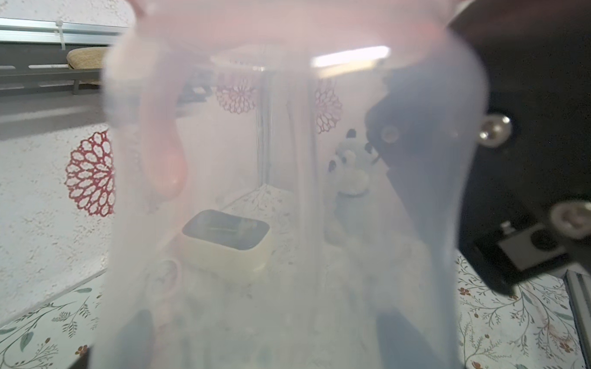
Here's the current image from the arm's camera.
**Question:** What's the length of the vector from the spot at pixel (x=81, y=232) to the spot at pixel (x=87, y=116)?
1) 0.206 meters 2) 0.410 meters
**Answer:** 1)

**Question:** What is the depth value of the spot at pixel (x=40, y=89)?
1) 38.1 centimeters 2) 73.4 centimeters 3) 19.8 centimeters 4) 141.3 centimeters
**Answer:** 1)

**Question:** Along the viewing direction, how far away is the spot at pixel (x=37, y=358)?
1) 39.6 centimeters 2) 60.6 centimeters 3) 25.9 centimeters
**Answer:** 1)

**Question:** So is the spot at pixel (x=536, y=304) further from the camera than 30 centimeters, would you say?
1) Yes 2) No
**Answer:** 1)

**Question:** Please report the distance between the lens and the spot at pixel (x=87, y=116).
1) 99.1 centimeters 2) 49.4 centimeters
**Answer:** 2)

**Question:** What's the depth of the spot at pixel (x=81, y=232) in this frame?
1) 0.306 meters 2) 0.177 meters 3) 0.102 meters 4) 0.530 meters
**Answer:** 4)

